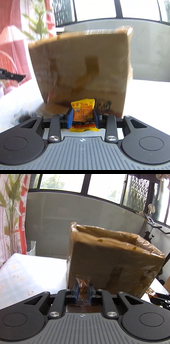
Between the point at column 154, row 68 and the yellow snack packet located at column 83, row 115, the object deeper in the scene is the point at column 154, row 68.
In the comparison between the point at column 22, row 54 and the point at column 61, row 44, the closer to the camera is the point at column 61, row 44.
Along the camera's viewing axis, the point at column 18, row 57 is 556 mm out.
The estimated distance from the point at column 154, row 68 to the yellow snack packet located at column 83, row 115 is 1657 mm.
Relative to the camera, the point at column 115, row 95 sits at a depth of 202 mm.
Subtracting the depth of the point at column 41, row 97 from that of the point at column 164, row 67 gives 800 mm.
